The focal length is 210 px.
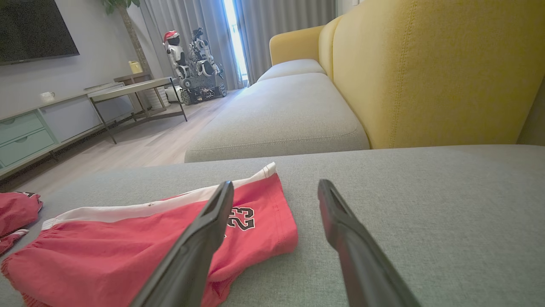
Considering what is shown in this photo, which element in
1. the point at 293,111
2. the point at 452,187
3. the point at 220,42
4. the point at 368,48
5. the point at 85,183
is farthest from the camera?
the point at 220,42

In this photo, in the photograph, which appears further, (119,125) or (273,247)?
(119,125)

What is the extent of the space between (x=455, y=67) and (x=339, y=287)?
1.557 ft

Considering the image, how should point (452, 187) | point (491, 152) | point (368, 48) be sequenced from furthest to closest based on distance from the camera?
point (368, 48)
point (491, 152)
point (452, 187)

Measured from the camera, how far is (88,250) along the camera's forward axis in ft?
0.692

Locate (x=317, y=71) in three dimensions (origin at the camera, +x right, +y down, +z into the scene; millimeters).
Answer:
(334, -745, 1568)

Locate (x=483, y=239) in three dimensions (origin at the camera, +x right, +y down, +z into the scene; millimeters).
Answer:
(197, 64, 187)

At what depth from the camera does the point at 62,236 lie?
0.228 meters

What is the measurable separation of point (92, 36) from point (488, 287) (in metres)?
3.780

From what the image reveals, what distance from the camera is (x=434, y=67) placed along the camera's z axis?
40.0cm

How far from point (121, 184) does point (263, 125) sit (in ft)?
1.292

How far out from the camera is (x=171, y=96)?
3433 mm

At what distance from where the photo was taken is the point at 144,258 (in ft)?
0.607

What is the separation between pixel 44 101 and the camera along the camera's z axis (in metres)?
1.832

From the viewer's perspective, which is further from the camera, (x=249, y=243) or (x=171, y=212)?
(x=171, y=212)

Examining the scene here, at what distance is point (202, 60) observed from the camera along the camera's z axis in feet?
10.402

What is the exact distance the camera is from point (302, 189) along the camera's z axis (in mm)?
293

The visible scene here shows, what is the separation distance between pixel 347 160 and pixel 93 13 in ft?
12.342

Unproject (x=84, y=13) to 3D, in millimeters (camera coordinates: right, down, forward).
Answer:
(-2279, -1904, 2374)

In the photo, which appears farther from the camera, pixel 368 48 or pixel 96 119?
pixel 96 119

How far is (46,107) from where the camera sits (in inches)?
68.15

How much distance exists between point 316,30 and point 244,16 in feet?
4.751

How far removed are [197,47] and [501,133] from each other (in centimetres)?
360.4
